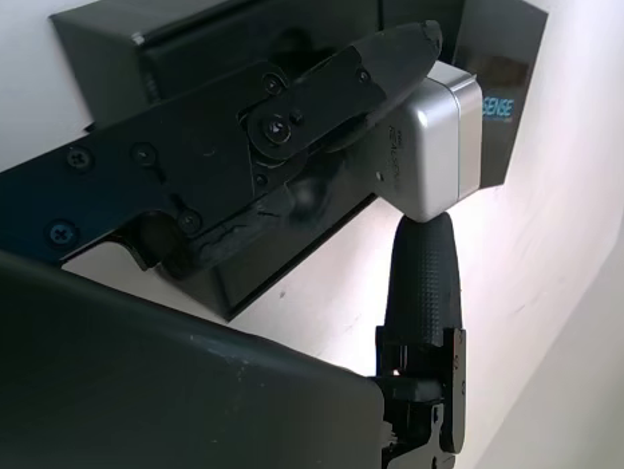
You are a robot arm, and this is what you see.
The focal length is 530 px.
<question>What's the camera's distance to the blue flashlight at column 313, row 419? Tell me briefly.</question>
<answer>I can't tell, because I don't see any blue flashlight.</answer>
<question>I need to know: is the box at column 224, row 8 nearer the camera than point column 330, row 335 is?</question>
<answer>Yes.</answer>
